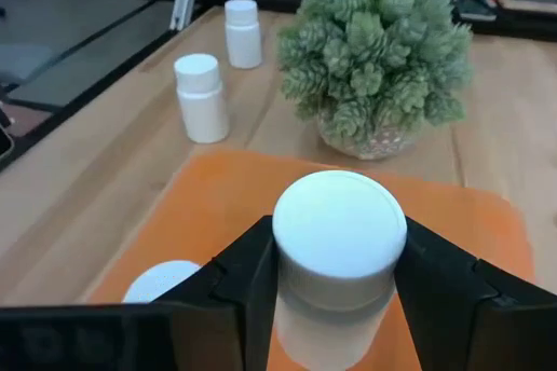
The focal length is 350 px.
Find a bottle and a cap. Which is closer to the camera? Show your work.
Bottle: at (242, 27), depth ≈ 40.2 cm
Cap: at (338, 215), depth ≈ 9.3 cm
Comparison: 9.3 < 40.2
Answer: cap
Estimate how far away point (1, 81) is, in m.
0.544
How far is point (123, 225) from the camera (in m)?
0.253
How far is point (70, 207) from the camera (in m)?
0.265
